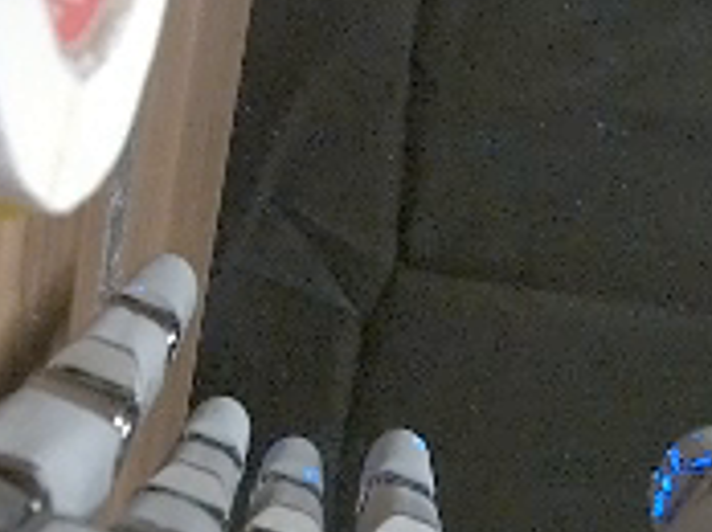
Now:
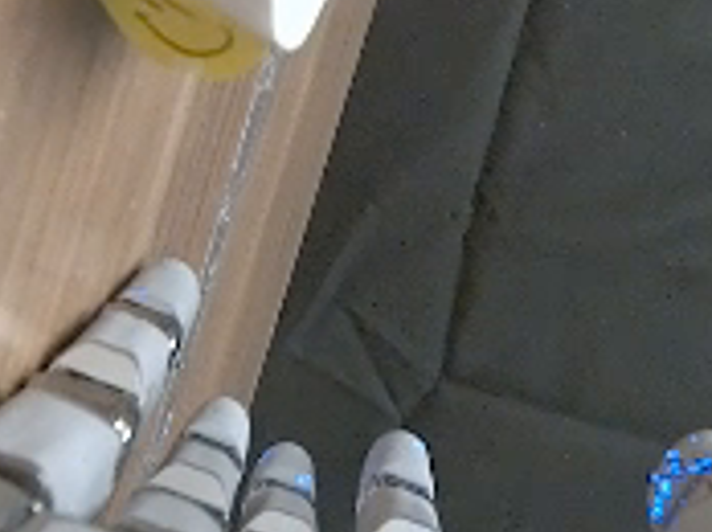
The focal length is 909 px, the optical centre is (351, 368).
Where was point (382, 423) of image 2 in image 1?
[344, 330]
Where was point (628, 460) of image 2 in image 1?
[596, 326]
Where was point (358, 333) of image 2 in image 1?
[304, 234]
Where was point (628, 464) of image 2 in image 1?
[597, 332]
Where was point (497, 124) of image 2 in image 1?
out of view
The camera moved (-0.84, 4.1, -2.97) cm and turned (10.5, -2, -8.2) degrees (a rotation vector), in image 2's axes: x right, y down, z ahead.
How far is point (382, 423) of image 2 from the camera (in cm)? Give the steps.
Match in image 1: (344, 330)
Lens distortion: small
Without the rotation = (344, 330) rotated by (-10.5, 2, 8.2) degrees = (369, 499)
Shift in y = 499 - 423 = 76 px
Pixels from centre = 499 - 368 = 131 px
Depth = (focal length * move down - pixels from centre * move ahead) / shift = (909 * 4.1 - 131 * (-2.97)) / 76 = (3726.9 - (-389.07)) / 76 = 4115.97 / 76 = 54.2 cm
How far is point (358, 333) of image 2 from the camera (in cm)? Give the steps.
Match in image 1: (304, 234)
Lens distortion: small, but non-square pixels can throw off triangulation
Depth ≈ 54.7 cm
